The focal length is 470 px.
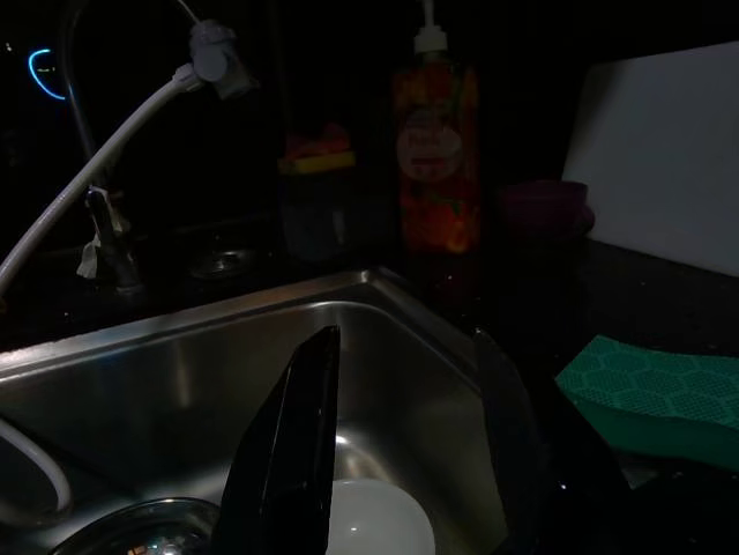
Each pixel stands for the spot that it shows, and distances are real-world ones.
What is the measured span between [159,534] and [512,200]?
43.4 cm

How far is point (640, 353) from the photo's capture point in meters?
0.246

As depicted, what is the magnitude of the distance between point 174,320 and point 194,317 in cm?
1.9

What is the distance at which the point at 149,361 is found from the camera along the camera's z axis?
44.2cm

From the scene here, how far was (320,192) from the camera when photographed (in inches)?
20.10

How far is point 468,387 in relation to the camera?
33.6 centimetres

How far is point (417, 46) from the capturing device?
0.452 metres

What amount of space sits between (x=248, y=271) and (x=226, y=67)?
231mm

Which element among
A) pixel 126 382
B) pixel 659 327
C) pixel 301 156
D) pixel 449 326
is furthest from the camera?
pixel 301 156

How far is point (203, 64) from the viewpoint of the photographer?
0.356m

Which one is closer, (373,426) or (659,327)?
(659,327)

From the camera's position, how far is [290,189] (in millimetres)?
514

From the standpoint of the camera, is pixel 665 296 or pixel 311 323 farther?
pixel 311 323

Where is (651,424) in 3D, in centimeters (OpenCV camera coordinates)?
(13.1, 7.0, 20.9)

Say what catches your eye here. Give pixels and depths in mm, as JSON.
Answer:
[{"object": "green sponge", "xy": [651, 386], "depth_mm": 223}]

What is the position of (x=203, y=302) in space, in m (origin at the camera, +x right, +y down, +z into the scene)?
(-0.168, 0.031, 0.476)

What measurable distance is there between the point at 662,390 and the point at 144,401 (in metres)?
0.428

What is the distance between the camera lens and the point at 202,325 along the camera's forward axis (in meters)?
0.458
